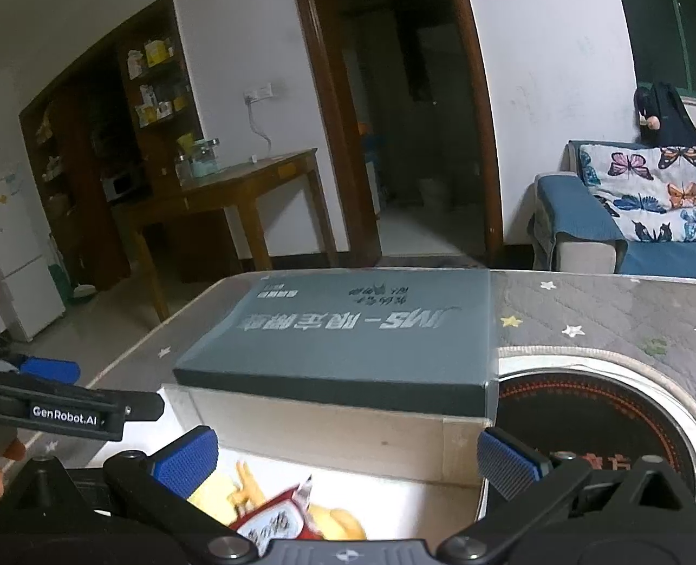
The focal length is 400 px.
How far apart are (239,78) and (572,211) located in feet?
6.530

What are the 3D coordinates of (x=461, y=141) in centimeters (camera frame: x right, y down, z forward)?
(92.4, -117.5, 307.2)

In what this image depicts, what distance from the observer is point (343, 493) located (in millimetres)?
265

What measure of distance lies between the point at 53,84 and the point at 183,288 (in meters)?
2.349

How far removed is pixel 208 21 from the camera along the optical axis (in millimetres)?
2035

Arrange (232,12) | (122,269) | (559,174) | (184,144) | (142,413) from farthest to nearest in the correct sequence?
(122,269) > (184,144) > (232,12) > (559,174) > (142,413)

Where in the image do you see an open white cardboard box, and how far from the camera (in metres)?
(324,439), 0.275 metres

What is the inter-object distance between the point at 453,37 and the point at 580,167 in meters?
1.767

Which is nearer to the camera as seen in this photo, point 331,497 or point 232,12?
point 331,497

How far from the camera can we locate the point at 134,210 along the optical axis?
180.9 centimetres

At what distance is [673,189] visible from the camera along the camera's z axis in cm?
134.2

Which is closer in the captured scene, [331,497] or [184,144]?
[331,497]

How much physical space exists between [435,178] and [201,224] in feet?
6.311

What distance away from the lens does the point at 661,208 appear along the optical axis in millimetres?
1360

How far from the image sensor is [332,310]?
0.397 m

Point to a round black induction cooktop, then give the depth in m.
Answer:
[602,422], 0.277 m

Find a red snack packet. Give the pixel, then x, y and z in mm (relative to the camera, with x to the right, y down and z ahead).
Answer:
[273,521], at (-38, 120, 175)

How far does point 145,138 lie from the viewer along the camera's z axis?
266.8cm

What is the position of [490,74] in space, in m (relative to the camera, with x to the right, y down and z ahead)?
(0.707, -1.064, 1.741)

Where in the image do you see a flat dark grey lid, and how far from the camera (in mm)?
[346, 336], 347 mm

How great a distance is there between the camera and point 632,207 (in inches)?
55.66
